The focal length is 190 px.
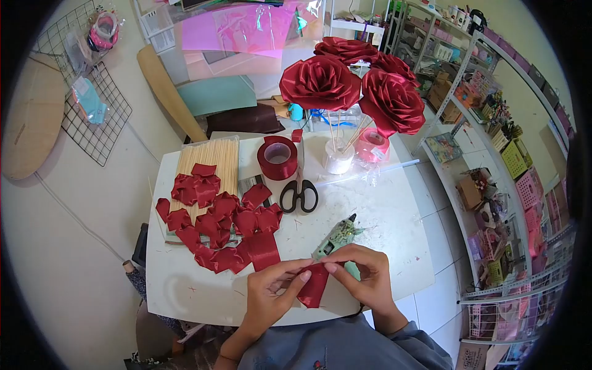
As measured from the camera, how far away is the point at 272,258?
305mm

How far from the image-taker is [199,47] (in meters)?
0.729

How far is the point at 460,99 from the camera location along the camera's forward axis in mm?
664

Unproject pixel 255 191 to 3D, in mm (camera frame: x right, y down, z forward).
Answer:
(-72, 20, 366)

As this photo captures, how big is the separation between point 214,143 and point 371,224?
0.381 meters

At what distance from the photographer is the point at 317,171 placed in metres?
0.391

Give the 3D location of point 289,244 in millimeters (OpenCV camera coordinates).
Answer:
(-3, 112, 321)

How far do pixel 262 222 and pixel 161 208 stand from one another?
0.784ft

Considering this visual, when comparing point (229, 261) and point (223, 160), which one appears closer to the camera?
point (229, 261)

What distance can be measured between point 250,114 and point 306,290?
1.334 meters

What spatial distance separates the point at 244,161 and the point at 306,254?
23.6cm

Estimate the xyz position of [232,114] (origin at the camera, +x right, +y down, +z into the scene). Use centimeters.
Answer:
(-44.8, -50.7, 133.3)

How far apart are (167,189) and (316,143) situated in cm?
36.2

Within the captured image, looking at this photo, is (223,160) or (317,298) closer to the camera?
(317,298)

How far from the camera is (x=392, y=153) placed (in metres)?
0.404

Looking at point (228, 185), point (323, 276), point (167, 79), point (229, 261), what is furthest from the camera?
point (167, 79)

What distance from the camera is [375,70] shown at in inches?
6.86

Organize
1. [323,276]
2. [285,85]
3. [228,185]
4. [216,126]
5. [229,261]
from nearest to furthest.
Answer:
[285,85], [323,276], [229,261], [228,185], [216,126]

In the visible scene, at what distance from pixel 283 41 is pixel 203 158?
776 mm

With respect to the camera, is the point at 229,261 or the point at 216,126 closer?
the point at 229,261

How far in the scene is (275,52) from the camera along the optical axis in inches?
32.48

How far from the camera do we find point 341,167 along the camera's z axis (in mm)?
349

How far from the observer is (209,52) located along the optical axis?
777 millimetres
